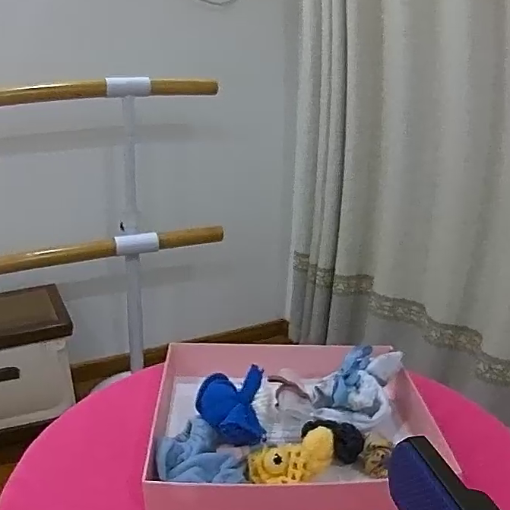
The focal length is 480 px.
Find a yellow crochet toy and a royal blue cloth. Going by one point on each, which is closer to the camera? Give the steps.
Yellow crochet toy: at (290, 459), depth ≈ 43.6 cm
Royal blue cloth: at (226, 406), depth ≈ 49.4 cm
Comparison: 43.6 < 49.4
Closer: yellow crochet toy
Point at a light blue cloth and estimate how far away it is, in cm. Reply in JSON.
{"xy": [195, 459], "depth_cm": 44.7}
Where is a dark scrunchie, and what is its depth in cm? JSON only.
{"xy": [343, 436], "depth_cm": 45.9}
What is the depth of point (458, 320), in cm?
131.4
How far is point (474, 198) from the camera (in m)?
1.159
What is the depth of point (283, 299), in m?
2.250
